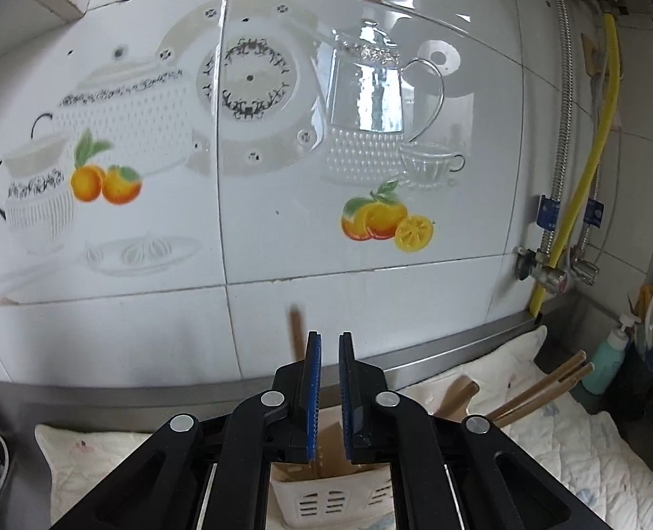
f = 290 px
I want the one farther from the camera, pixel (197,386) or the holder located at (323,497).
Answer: pixel (197,386)
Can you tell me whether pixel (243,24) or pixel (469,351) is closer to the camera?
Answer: pixel (243,24)
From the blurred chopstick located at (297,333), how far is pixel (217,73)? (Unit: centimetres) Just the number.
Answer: 23.2
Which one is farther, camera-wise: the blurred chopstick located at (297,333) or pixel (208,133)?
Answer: blurred chopstick located at (297,333)
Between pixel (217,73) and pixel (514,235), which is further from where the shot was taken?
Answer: pixel (514,235)
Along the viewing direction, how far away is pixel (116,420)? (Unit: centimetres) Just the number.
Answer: 21.8
